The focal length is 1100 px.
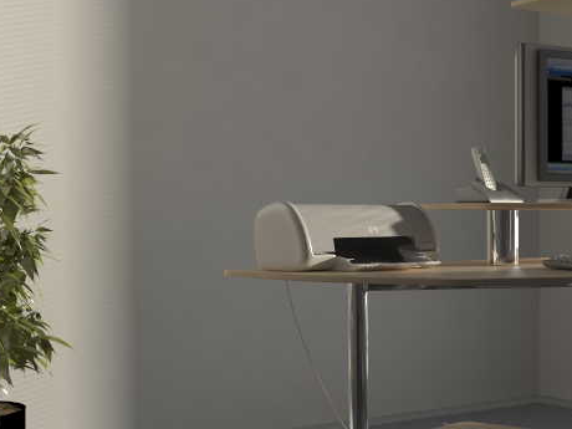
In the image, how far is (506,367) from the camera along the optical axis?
4.86m

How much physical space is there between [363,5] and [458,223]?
1.01 meters

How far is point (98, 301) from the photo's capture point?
3.95m

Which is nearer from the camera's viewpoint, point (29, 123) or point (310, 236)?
point (310, 236)

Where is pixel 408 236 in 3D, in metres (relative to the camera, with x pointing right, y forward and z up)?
(0.31, 2.80, -0.06)

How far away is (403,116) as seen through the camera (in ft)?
15.1

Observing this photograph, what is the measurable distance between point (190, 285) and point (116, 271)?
29cm

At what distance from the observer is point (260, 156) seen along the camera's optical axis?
4263mm

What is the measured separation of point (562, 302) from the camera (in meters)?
4.83

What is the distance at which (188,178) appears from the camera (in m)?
4.12

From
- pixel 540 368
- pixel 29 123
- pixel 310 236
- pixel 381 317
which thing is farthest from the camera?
pixel 540 368

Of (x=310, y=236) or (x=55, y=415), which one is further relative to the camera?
(x=55, y=415)

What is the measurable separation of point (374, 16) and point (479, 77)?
1.93 feet

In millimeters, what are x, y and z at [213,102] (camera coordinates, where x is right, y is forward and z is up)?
(-264, 4166, 413)

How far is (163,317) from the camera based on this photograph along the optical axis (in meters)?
4.06

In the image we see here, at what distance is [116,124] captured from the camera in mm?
3984

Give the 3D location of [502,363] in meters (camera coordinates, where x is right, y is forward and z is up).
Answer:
(0.97, 4.85, -0.67)

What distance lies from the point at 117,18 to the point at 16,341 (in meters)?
1.28

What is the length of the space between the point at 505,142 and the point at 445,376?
1.08 m

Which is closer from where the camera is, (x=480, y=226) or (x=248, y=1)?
(x=248, y=1)

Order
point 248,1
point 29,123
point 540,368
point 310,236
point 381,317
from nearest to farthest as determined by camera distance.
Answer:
point 310,236 < point 29,123 < point 248,1 < point 381,317 < point 540,368

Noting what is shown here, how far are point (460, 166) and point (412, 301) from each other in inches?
24.9

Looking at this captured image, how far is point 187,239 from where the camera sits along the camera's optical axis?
4.11m
